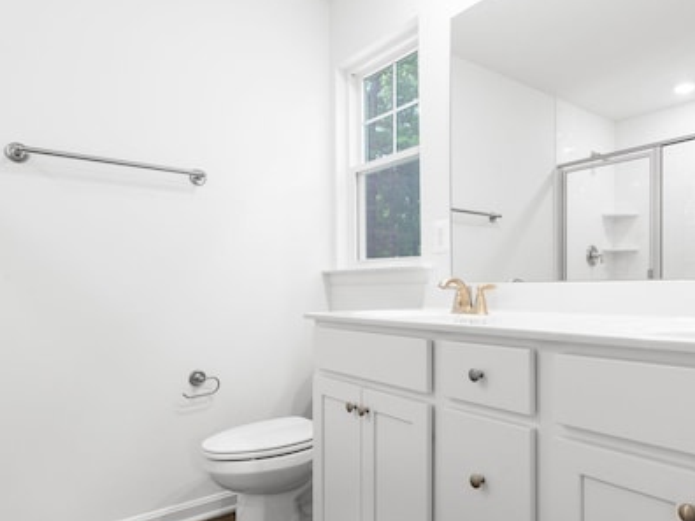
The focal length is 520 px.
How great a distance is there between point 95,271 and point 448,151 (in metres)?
1.39

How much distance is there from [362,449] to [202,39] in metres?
1.82

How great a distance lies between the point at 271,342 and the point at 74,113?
1164 millimetres

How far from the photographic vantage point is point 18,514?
6.23ft

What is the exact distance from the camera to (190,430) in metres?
2.23

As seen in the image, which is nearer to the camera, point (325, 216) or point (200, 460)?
point (200, 460)

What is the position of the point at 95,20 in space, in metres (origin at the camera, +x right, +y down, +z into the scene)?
(-0.91, -0.88, 2.12)

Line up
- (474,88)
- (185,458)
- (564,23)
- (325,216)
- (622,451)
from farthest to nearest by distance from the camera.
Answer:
(325,216), (185,458), (474,88), (564,23), (622,451)

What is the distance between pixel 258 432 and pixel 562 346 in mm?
1408

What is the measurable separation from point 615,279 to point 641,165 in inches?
12.8

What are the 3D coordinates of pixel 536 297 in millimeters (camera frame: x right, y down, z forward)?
(630, 123, 1640)

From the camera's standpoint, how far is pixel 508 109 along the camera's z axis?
5.69 ft

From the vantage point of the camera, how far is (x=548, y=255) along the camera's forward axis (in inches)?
62.5

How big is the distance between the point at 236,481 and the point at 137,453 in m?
0.53

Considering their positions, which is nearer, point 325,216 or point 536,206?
point 536,206

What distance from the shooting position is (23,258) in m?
1.95

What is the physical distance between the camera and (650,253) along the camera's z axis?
4.32 ft

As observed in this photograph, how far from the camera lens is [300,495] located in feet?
6.58

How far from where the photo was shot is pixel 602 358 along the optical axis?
87 cm

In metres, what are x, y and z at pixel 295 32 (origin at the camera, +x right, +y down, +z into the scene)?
(-0.22, -1.08, 2.59)

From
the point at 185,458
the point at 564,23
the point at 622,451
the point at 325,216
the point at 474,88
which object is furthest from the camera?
the point at 325,216

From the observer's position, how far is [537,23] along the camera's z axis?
1621 mm

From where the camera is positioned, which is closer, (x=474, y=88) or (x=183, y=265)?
(x=474, y=88)
